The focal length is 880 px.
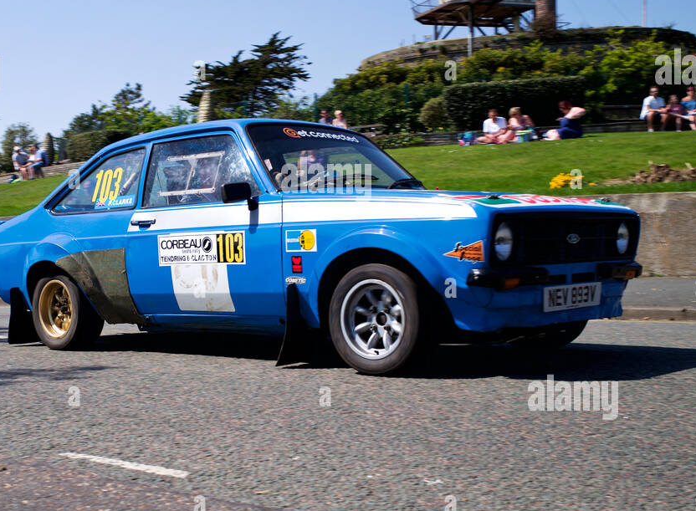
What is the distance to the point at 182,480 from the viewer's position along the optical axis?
12.7ft

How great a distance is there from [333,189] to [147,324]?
203 centimetres

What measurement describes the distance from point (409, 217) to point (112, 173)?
3.22 metres

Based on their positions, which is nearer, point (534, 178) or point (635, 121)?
point (534, 178)

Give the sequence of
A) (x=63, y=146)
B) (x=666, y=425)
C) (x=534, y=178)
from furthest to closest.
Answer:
(x=63, y=146)
(x=534, y=178)
(x=666, y=425)

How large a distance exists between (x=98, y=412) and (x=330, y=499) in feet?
7.42

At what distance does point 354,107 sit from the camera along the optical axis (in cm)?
2954

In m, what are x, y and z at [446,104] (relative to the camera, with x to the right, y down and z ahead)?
(2.93, -4.50, 26.23)

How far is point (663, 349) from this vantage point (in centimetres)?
709

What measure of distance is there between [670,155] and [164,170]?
11.9 metres

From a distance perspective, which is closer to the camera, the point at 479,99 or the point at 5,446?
the point at 5,446

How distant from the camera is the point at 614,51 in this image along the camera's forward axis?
33.7 m

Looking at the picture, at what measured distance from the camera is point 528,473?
3.82 meters

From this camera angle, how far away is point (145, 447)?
4.46m

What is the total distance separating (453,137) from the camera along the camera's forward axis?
24668 millimetres

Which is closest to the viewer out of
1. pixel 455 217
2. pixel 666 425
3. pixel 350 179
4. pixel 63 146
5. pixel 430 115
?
pixel 666 425

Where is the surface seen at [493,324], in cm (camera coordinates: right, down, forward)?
(89, 42, 546)

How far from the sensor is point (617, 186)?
14.2 metres

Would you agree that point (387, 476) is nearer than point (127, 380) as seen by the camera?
Yes

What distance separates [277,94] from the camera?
42515mm

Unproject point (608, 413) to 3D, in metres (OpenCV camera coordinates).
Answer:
(1.41, 0.85, 4.84)

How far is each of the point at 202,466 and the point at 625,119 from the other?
918 inches

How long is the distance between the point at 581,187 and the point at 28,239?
9645mm
